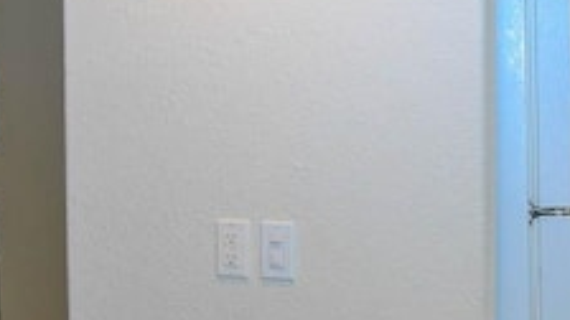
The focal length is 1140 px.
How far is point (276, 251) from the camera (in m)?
2.168
